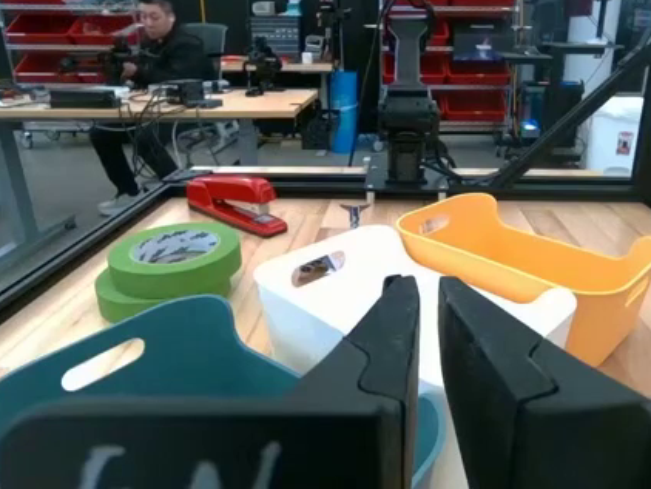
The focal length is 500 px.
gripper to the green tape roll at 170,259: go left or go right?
Left.
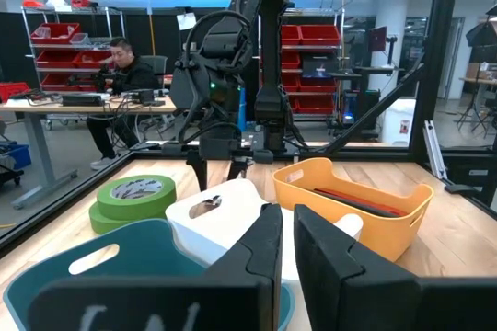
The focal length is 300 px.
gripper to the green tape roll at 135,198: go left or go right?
Left.
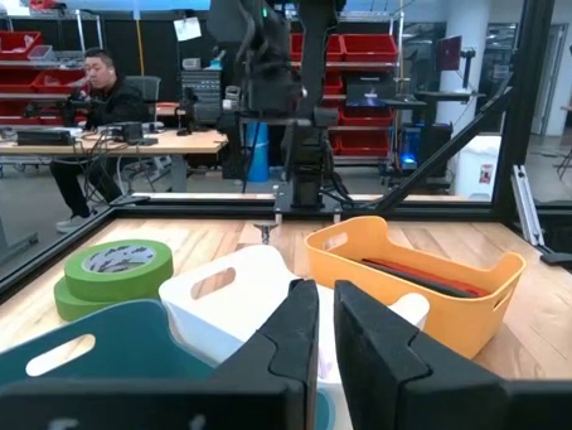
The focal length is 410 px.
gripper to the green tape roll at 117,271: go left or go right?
Left.
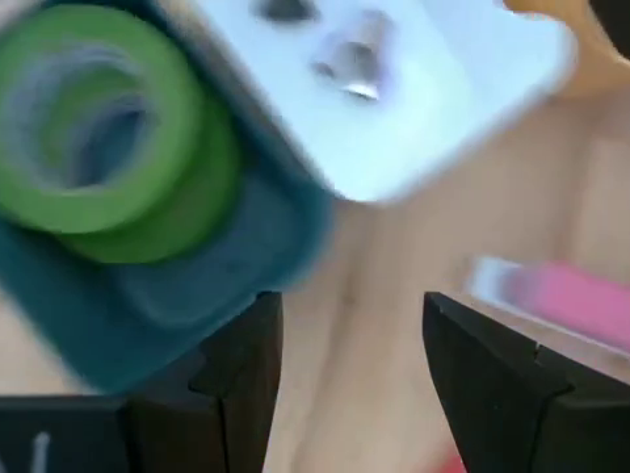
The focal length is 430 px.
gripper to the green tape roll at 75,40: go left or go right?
Left.
